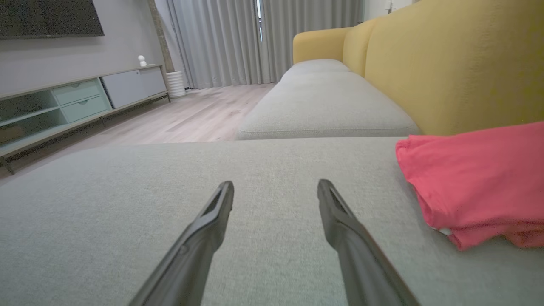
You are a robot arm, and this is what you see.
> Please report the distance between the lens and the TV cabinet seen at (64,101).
The TV cabinet seen at (64,101) sits about 1.656 meters away.
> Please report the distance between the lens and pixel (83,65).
Pixel (83,65) sits about 2.080 meters away.
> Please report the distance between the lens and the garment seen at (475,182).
The garment seen at (475,182) sits about 0.193 meters away.
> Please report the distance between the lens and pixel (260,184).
Pixel (260,184) sits about 0.285 meters away.
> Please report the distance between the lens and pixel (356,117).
Pixel (356,117) sits about 0.593 meters away.
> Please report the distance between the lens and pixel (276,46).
Pixel (276,46) sits about 3.306 meters away.
